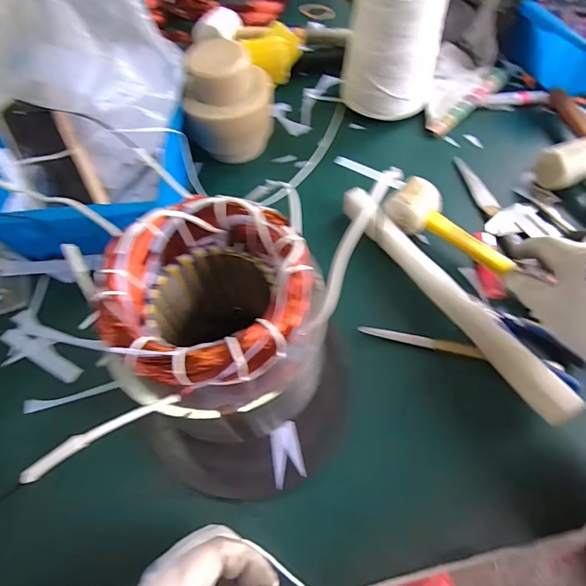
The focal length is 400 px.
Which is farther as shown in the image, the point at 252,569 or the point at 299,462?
the point at 299,462

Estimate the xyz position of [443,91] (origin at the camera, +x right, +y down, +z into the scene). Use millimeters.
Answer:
(221, -296, 570)

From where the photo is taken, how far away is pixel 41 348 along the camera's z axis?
1.339 ft

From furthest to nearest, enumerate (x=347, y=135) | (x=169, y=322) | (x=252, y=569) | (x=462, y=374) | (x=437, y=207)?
(x=347, y=135)
(x=437, y=207)
(x=462, y=374)
(x=169, y=322)
(x=252, y=569)

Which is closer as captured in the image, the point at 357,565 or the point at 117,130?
the point at 357,565

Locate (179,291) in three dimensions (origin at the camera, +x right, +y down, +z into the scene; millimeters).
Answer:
(-87, -2, 304)

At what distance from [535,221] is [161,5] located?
2.415 ft

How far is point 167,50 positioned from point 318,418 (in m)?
0.42

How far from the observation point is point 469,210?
0.47 meters

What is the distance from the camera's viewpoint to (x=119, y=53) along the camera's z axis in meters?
0.39

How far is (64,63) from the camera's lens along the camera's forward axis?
370mm

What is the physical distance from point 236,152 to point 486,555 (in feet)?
1.59

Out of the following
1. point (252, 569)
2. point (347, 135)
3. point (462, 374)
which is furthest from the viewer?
point (347, 135)

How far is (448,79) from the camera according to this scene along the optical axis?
58.1 cm

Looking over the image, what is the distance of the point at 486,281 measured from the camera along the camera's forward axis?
426 millimetres

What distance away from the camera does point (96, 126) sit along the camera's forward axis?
40.0cm

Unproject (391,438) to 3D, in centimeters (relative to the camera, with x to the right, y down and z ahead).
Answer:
(9.3, 13.6, 37.7)

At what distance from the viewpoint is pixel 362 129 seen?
1.839 ft

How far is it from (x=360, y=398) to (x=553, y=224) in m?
0.30

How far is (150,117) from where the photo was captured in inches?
16.13

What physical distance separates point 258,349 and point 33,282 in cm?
36.4

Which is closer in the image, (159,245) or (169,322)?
(159,245)

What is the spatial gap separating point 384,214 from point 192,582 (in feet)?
1.19
